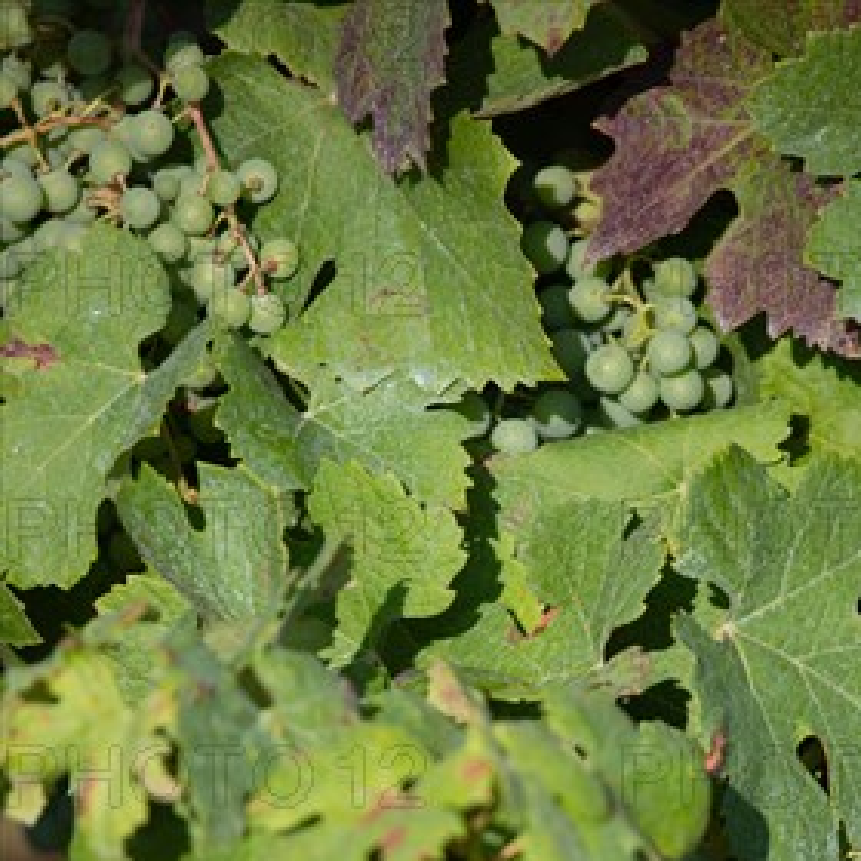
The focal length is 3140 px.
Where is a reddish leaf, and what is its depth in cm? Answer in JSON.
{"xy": [708, 161], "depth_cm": 82.9}
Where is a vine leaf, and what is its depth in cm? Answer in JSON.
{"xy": [834, 671], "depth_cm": 80.9}
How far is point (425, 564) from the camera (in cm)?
79.6
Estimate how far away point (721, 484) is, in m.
0.800
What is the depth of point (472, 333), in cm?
82.5
